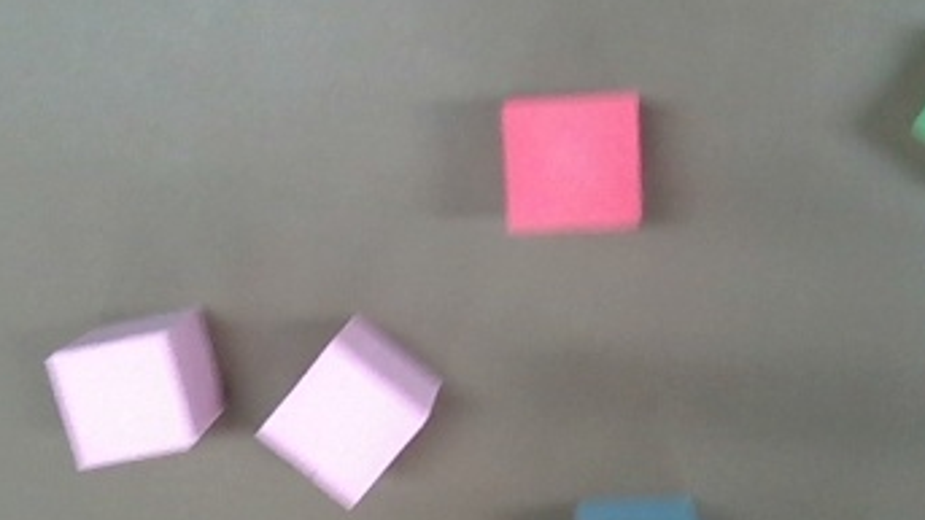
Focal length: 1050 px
the red block at 570,146 - width - 6 centimetres
measured distance the red block at 570,146 to the pink block at 360,402 - 16 centimetres
distance camera to the red block at 570,146 - 48 centimetres
